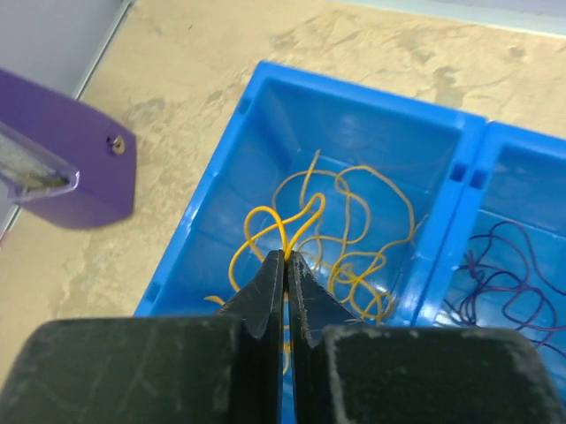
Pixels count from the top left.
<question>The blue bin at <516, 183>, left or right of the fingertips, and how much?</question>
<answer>14.9 cm to the right.</answer>
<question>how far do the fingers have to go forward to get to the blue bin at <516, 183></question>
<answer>7.9 cm.</answer>
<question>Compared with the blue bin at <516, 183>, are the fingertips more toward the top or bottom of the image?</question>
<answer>Bottom.</answer>
